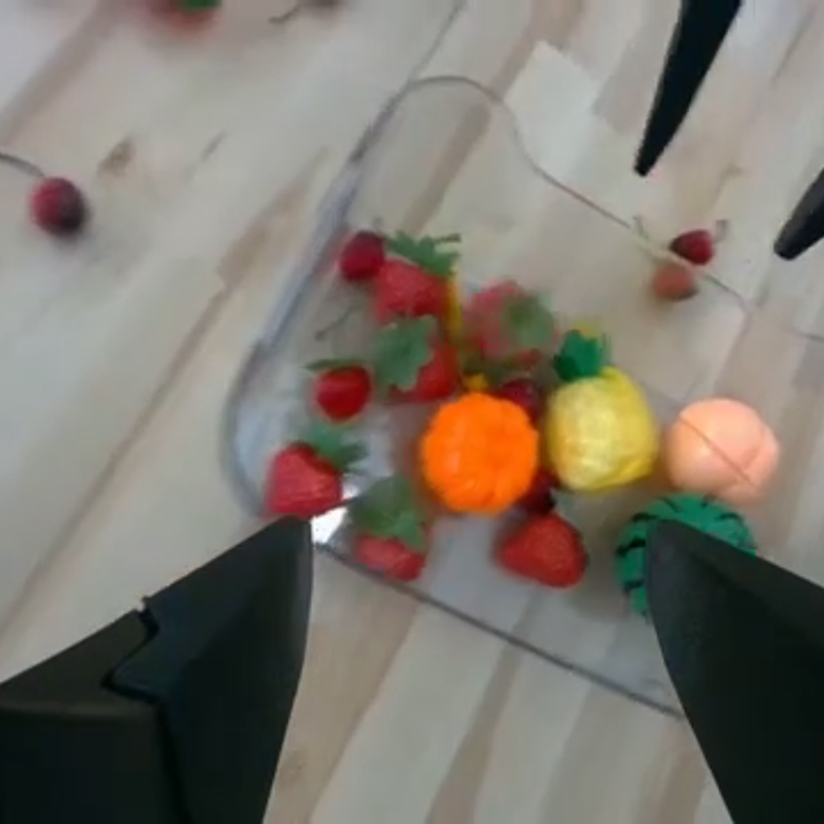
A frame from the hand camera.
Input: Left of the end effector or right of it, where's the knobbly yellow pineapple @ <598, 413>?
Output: right
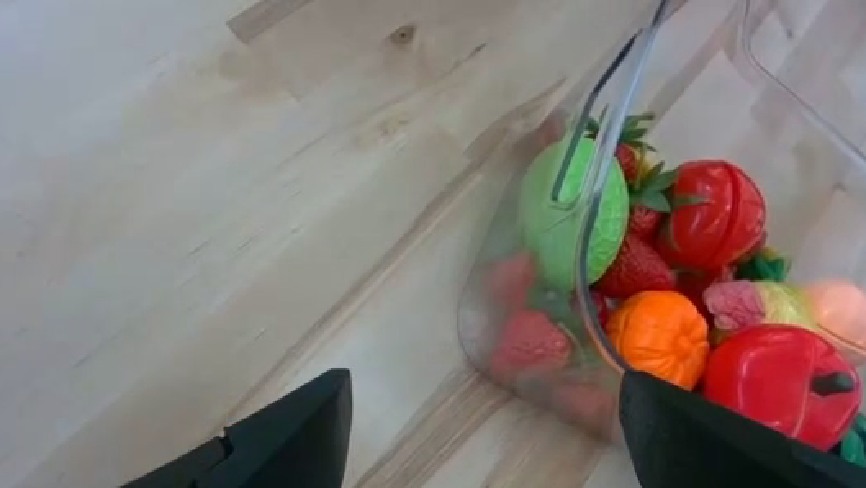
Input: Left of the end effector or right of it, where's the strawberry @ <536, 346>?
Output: right
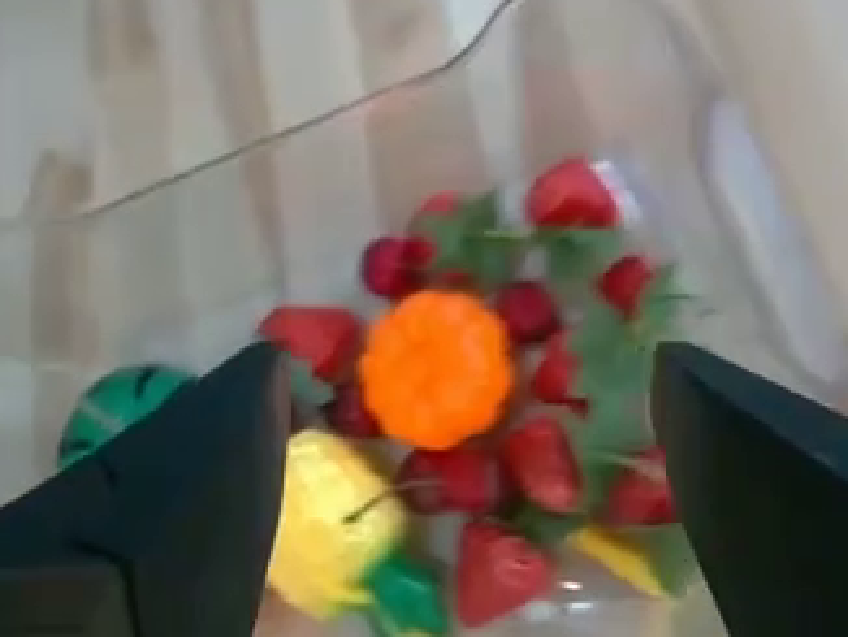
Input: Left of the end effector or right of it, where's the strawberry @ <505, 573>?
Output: right
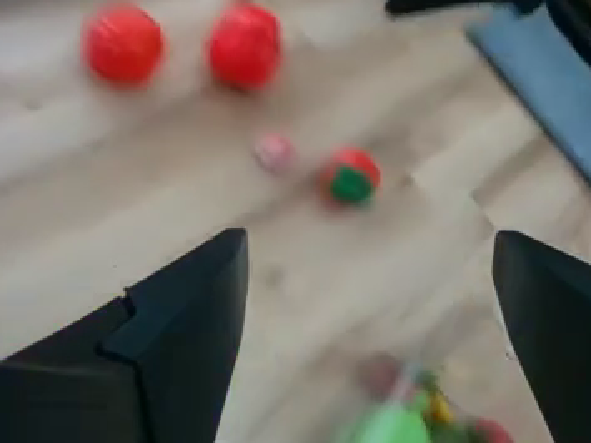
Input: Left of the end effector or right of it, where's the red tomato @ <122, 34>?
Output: left
